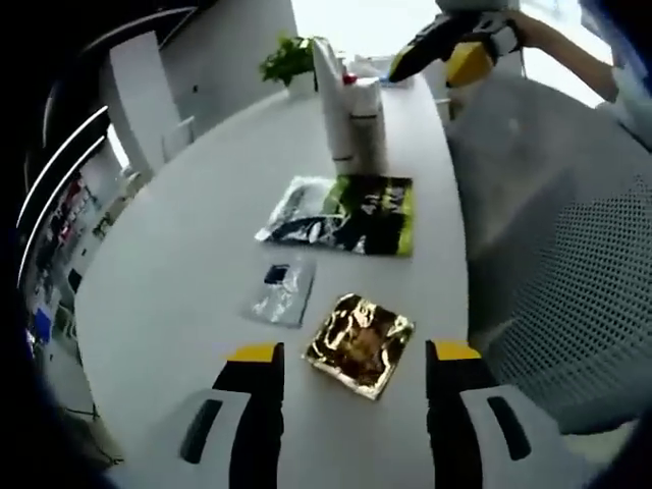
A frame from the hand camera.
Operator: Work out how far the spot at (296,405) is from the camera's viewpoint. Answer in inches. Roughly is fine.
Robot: ~5 inches
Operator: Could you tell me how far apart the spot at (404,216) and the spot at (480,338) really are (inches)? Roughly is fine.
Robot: ~5 inches
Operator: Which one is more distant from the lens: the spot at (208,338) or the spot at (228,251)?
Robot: the spot at (228,251)
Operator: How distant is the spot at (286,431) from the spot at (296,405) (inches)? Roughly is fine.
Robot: ~1 inch
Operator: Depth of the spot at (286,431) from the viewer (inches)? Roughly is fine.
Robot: ~4 inches
